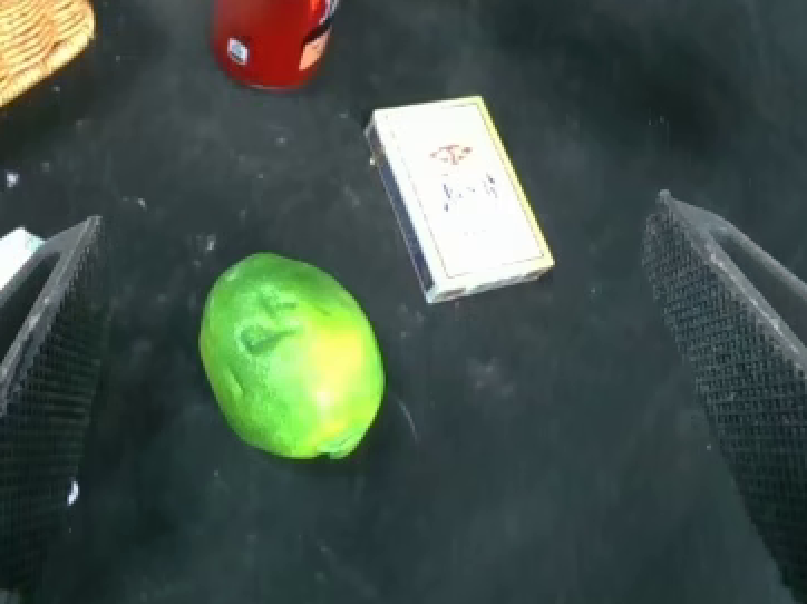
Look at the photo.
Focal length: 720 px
### Looking at the green fruit, how wide is it? (Unit: metres) Number only.
0.066

### How far from the camera would you say the green fruit is? (Unit: metres) Number only.
0.249

